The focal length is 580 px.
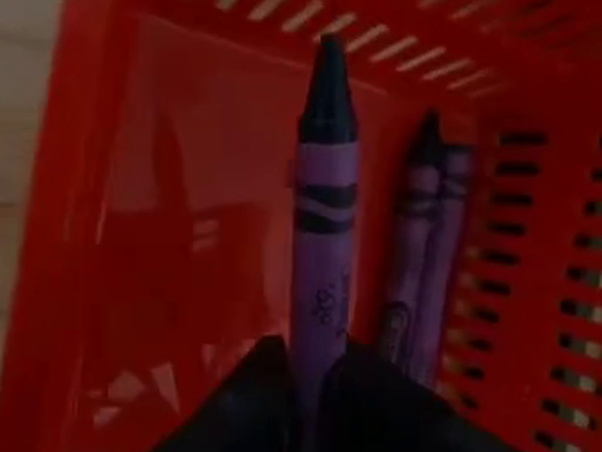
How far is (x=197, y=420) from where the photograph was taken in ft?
0.22

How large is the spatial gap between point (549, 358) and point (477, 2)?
0.07 metres

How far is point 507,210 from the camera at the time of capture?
0.456ft

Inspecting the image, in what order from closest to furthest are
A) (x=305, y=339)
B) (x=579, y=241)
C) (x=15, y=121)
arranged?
(x=305, y=339) → (x=15, y=121) → (x=579, y=241)

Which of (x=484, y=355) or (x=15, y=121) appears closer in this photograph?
(x=15, y=121)

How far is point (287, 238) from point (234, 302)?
19 mm

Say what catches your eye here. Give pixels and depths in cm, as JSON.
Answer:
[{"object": "purple crayon", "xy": [323, 270], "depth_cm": 7.7}, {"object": "red tray", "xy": [108, 199], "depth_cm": 11.2}]

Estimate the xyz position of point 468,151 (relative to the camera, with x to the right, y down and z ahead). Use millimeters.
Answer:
(39, -17, 141)

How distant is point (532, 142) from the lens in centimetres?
13.8

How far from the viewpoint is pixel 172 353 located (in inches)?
4.75

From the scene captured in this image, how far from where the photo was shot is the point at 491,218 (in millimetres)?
142

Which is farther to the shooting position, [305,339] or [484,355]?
[484,355]

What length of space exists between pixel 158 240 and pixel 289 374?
0.150 feet

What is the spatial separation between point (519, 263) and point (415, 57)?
5.2 cm

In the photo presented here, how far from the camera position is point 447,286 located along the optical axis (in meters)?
0.14

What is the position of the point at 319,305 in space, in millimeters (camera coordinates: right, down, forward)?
(2, 11, 78)

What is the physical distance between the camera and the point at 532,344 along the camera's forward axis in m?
0.13

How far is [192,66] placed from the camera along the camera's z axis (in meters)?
0.12
